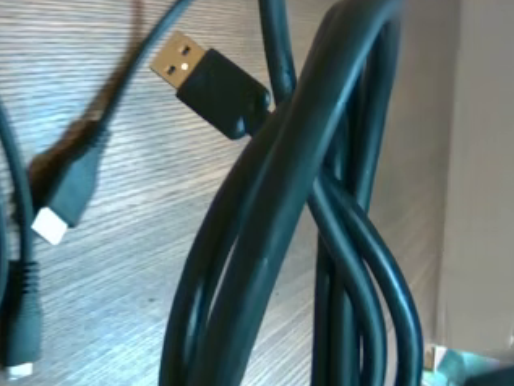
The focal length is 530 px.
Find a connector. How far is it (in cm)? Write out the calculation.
Pixel: (75, 179)
Opposite edges: (46, 237), (101, 125)
Size in the image = √((101 − 46)² + (237 − 125)²) = 125 px
Real size ≈ 5.2 cm
Depth = focal length × real size / size in the image = 530 × 5.2 / 125 = 22.0 cm
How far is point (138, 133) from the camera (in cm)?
24.1
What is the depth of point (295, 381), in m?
0.424
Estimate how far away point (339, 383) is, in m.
0.118
